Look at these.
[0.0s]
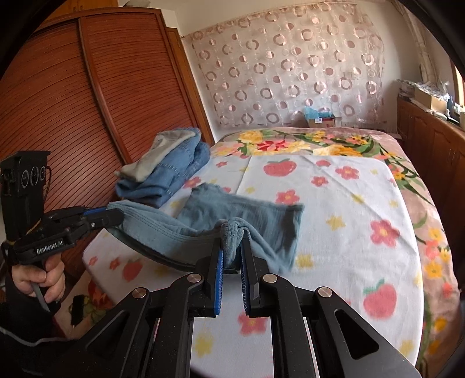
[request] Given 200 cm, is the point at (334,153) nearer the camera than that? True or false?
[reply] true
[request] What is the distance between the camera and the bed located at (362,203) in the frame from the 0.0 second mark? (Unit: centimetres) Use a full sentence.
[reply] In camera coordinates, the bed located at (362,203) in the frame from the 0.0 second mark has a depth of 27.2 cm.
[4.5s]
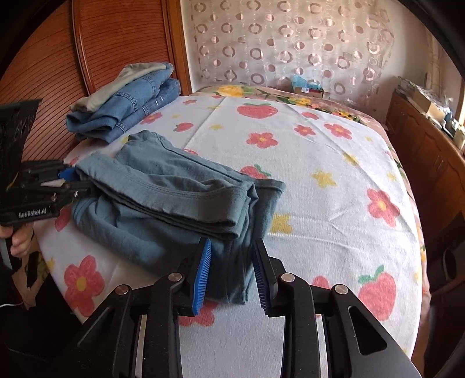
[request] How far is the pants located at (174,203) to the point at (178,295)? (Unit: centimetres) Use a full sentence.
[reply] Taking depth into account, the pants located at (174,203) and the point at (178,295) are 9.5 cm apart.
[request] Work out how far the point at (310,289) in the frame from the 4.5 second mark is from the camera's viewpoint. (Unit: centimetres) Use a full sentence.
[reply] The point at (310,289) in the frame from the 4.5 second mark has a depth from the camera of 6.8 cm.
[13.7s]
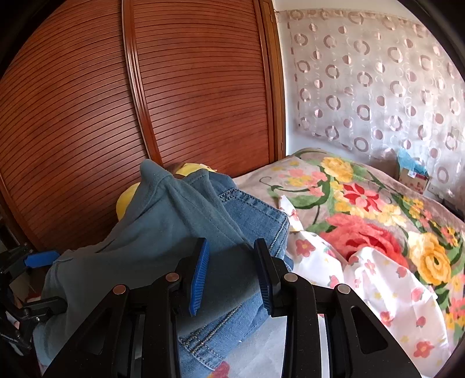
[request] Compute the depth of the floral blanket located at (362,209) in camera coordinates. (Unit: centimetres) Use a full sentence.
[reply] From the lens, the floral blanket located at (362,209) is about 65.0 cm away.
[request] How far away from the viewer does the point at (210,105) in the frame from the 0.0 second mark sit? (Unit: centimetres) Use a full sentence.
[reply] The point at (210,105) in the frame from the 0.0 second mark sits 222.4 cm from the camera.
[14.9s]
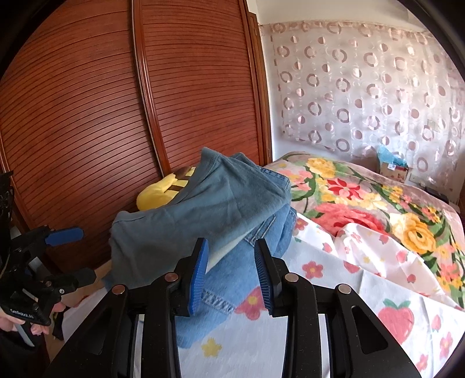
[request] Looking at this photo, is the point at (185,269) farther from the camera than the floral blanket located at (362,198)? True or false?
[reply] false
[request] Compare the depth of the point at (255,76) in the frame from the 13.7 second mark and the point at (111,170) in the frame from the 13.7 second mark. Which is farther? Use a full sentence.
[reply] Of the point at (255,76) in the frame from the 13.7 second mark and the point at (111,170) in the frame from the 13.7 second mark, the one sitting further away is the point at (255,76) in the frame from the 13.7 second mark.
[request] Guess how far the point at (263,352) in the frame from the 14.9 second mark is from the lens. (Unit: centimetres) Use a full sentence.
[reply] The distance between the lens and the point at (263,352) in the frame from the 14.9 second mark is 16.8 cm.
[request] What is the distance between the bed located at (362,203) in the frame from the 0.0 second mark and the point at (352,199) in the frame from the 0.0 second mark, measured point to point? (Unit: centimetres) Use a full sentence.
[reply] The straight-line distance between the bed located at (362,203) in the frame from the 0.0 second mark and the point at (352,199) in the frame from the 0.0 second mark is 2.5 cm.
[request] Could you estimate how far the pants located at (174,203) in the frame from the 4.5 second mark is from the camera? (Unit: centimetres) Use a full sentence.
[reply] From the look of it, the pants located at (174,203) in the frame from the 4.5 second mark is 15.4 cm from the camera.
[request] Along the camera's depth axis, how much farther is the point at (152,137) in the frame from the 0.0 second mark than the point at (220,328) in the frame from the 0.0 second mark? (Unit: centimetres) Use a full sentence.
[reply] Relative to the camera, the point at (152,137) in the frame from the 0.0 second mark is deeper than the point at (220,328) in the frame from the 0.0 second mark by 86.6 cm.
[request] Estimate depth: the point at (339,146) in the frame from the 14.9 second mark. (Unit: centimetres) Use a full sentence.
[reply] The z-distance from the camera to the point at (339,146) in the frame from the 14.9 second mark is 163.1 cm.
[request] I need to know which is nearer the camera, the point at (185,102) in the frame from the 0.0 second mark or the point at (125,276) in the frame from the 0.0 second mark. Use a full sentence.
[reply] In the comparison between the point at (185,102) in the frame from the 0.0 second mark and the point at (125,276) in the frame from the 0.0 second mark, the closer to the camera is the point at (125,276) in the frame from the 0.0 second mark.
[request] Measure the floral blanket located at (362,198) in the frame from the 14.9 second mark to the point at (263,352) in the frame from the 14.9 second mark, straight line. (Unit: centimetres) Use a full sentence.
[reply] Between the floral blanket located at (362,198) in the frame from the 14.9 second mark and the point at (263,352) in the frame from the 14.9 second mark, the distance is 93.9 cm.
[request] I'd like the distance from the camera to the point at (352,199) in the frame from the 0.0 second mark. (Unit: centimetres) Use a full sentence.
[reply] The point at (352,199) in the frame from the 0.0 second mark lies at roughly 29.1 cm from the camera.
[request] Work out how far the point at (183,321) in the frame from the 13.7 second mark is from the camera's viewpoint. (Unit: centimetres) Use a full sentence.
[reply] The depth of the point at (183,321) in the frame from the 13.7 second mark is 8.8 cm.
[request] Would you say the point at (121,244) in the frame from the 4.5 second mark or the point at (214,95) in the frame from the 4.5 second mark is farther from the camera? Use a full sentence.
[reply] Ranking the point at (121,244) in the frame from the 4.5 second mark and the point at (214,95) in the frame from the 4.5 second mark by depth, the farther comes out as the point at (214,95) in the frame from the 4.5 second mark.
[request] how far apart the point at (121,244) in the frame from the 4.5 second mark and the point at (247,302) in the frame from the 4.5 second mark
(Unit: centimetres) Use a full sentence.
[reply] The actual distance between the point at (121,244) in the frame from the 4.5 second mark and the point at (247,302) in the frame from the 4.5 second mark is close to 12.6 cm.
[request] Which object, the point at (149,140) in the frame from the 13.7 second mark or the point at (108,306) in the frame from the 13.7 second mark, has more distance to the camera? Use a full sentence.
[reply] Checking the point at (149,140) in the frame from the 13.7 second mark against the point at (108,306) in the frame from the 13.7 second mark, the farther from the camera turns out to be the point at (149,140) in the frame from the 13.7 second mark.
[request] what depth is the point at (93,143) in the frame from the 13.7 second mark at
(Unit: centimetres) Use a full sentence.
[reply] The point at (93,143) in the frame from the 13.7 second mark sits 52.0 cm from the camera.
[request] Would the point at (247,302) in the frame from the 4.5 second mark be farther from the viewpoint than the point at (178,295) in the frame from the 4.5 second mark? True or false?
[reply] true
